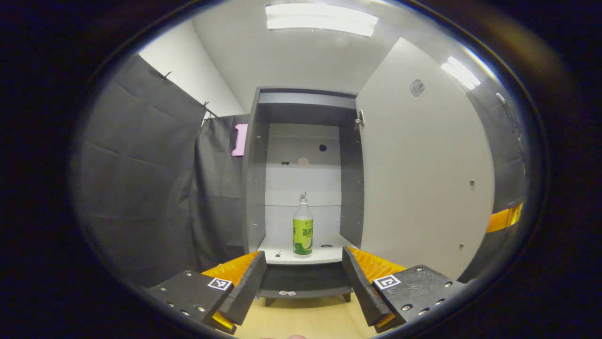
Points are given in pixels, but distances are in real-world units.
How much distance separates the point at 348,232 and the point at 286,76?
8.379 feet

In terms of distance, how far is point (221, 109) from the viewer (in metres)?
2.025

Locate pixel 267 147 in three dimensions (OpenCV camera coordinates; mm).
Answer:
(-163, -134, 737)

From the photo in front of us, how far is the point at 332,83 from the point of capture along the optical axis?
210.9 cm

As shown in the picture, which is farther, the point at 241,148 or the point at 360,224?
the point at 241,148

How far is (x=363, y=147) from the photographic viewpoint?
0.479 metres

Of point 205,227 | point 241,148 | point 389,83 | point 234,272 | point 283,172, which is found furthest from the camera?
point 241,148

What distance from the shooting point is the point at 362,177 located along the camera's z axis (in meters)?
0.500

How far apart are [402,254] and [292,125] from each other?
2.576ft

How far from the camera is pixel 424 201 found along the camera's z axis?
0.684 feet

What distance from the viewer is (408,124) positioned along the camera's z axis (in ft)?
0.816

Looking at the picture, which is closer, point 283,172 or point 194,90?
point 283,172

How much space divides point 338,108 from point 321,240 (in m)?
0.652

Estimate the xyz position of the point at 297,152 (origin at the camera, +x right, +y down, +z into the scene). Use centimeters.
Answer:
(-1.4, -10.5, 75.2)

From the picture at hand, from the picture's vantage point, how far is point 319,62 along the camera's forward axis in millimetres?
1657

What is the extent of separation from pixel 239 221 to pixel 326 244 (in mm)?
670

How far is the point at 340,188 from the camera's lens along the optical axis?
743 mm
